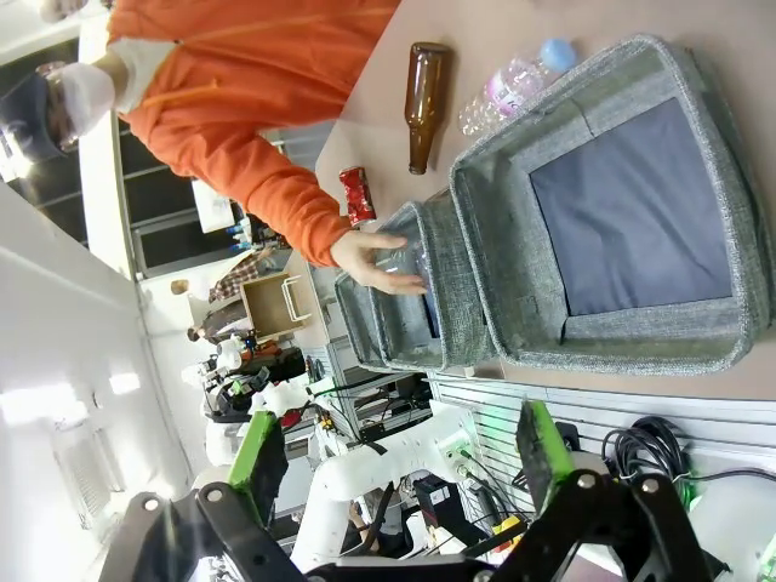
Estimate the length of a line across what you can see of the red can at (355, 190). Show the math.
Real size ≈ 11.5 cm
Opposite edges: (350, 169), (363, 221)
Size in pixels = √((363 − 350)² + (221 − 169)²) = 54 px
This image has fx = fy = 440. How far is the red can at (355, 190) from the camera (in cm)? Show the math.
Distance from the camera = focal length × real size / size in pixels = 440 × 11.5 / 54 = 93.7 cm
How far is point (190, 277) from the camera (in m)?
5.255
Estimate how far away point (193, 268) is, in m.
5.393
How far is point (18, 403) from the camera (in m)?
1.743
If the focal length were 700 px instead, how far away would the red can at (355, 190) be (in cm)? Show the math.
Distance from the camera = focal length × real size / size in pixels = 700 × 11.5 / 54 = 149.1 cm
